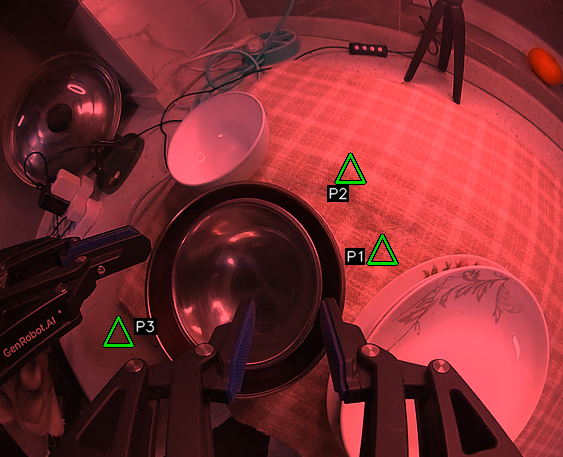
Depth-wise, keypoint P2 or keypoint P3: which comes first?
Keypoint P2.
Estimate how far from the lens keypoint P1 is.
19.1 cm.
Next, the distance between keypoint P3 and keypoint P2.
37.6 cm.
